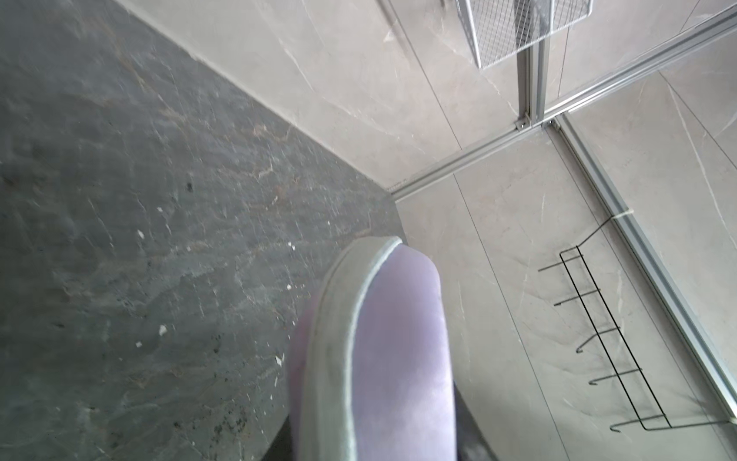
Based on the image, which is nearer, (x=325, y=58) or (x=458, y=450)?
(x=458, y=450)

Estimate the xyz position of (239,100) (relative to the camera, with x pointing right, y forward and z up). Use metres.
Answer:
(-0.170, 0.390, 0.163)

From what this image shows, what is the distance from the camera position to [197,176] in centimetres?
29.1

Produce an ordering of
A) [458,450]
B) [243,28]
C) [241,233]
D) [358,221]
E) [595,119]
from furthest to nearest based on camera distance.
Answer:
[595,119]
[358,221]
[243,28]
[241,233]
[458,450]

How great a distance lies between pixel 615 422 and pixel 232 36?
91.5 centimetres

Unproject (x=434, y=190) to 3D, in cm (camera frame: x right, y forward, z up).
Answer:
(19.9, 85.6, 11.4)

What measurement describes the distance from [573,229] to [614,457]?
1.422ft

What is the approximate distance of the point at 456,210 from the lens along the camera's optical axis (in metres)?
0.82

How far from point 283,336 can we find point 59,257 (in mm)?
183

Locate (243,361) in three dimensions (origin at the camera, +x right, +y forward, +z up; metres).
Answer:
(-0.108, 0.265, -0.106)

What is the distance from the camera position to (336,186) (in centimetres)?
55.3

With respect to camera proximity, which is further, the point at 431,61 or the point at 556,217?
the point at 556,217

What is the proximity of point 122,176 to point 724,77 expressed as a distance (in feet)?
3.42

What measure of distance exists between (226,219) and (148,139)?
0.09 meters

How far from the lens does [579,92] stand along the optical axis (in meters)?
0.68

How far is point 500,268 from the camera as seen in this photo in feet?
2.41

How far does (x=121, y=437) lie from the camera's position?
0.18 meters

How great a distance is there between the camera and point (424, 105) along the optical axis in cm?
58.4

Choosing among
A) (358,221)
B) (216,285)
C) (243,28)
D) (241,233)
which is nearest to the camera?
(216,285)

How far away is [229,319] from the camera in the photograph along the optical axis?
26.7cm

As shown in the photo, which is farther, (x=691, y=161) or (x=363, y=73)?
(x=691, y=161)

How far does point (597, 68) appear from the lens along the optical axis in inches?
24.82
